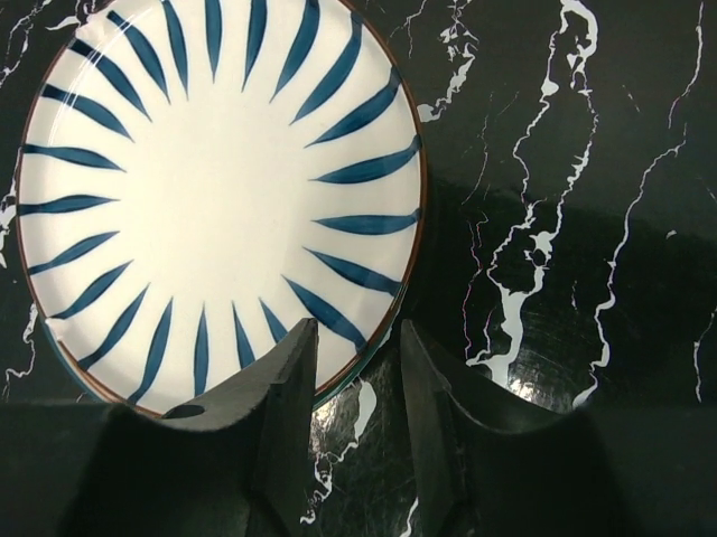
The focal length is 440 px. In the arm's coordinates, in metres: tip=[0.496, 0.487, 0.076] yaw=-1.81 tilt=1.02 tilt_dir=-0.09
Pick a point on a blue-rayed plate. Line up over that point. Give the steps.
Blue-rayed plate: pixel (222, 184)
Going straight down, the gripper lands at: (374, 330)
Error right in the picture ≈ -0.071 m
Error up in the picture ≈ 0.067 m
Picture right, in the arm's axes = (cos(yaw), sin(yaw)) = (cos(-1.81), sin(-1.81)) = (-0.237, -0.972)
Picture up, in the arm's axes = (-sin(yaw), cos(yaw)) = (0.972, -0.237)
Move = error right · picture right + error up · picture up = -0.071 · (-0.237, -0.972) + 0.067 · (0.972, -0.237) = (0.082, 0.053) m
New position = tip + move = (0.496, 0.487) + (0.082, 0.053) = (0.578, 0.540) m
Distance to move = √(0.082² + 0.053²) = 0.098 m
Lined up before the move (within 0.02 m)? 0.098 ≥ 0.02, so no
